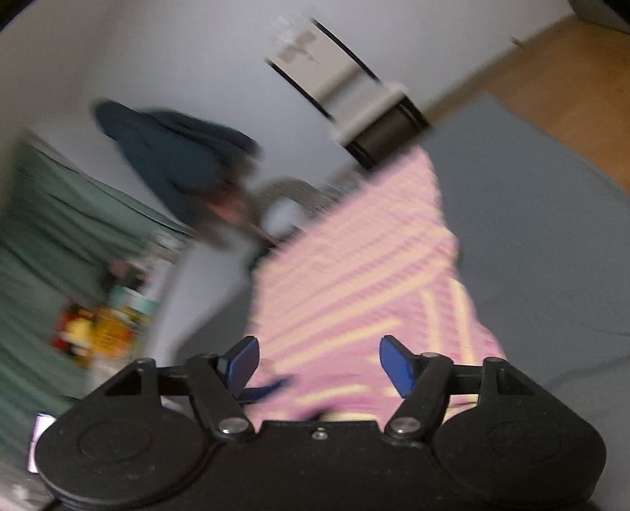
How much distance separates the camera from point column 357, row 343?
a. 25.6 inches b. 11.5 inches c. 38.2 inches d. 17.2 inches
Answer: d
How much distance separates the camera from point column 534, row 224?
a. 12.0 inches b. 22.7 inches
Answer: a
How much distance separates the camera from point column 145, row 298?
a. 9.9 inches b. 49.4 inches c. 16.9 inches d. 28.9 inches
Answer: b
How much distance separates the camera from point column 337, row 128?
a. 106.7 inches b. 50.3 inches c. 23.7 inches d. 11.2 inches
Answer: b
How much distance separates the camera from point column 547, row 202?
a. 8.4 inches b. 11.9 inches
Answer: b
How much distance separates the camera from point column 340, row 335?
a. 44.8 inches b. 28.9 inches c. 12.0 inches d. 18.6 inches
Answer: d
